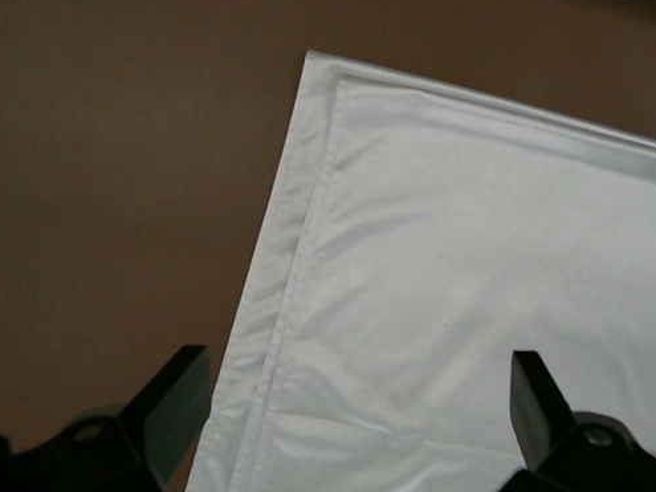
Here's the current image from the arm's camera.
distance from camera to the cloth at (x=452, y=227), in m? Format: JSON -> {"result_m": 0.539}
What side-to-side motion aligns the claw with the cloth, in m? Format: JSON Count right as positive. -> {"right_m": 0.071}
